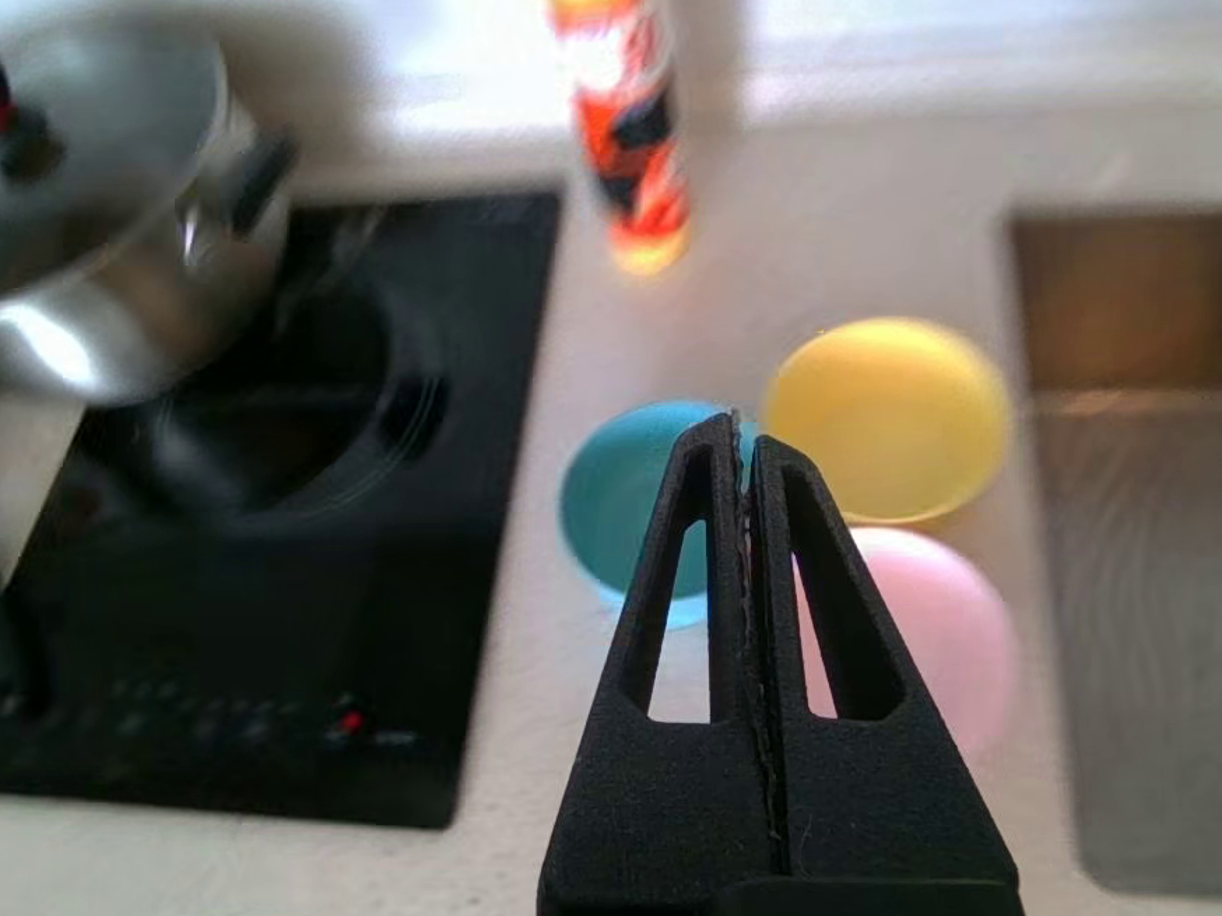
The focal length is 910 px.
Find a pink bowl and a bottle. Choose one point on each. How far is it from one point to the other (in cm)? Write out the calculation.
Pink bowl: at (945, 606), depth ≈ 42.8 cm
Bottle: at (628, 140), depth ≈ 49.5 cm
Difference in the image plane ≈ 28.8 cm
Depth difference = 49.5 - 42.8 = 6.7 cm
Distance = √(difference in the image plane² + depth difference²) = √(28.8² + 6.7²) = 29.6 cm
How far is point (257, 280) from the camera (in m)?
0.584
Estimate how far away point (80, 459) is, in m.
0.587
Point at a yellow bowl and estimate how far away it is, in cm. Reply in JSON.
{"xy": [889, 406], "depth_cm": 51.2}
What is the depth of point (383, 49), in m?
0.632
